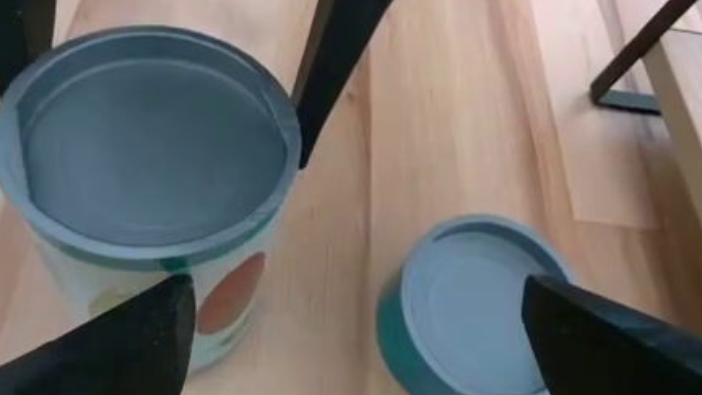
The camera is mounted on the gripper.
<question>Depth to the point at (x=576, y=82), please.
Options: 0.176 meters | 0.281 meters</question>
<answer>0.281 meters</answer>
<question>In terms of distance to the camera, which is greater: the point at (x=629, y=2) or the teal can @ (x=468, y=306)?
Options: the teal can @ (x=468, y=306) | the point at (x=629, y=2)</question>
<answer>the point at (x=629, y=2)</answer>
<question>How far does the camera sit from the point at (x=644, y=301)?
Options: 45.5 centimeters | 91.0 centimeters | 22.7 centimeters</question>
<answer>22.7 centimeters</answer>
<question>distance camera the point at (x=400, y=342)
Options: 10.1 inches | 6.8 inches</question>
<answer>6.8 inches</answer>
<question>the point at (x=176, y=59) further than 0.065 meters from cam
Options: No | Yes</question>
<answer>Yes</answer>
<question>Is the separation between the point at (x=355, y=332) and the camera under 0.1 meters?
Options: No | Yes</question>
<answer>No</answer>
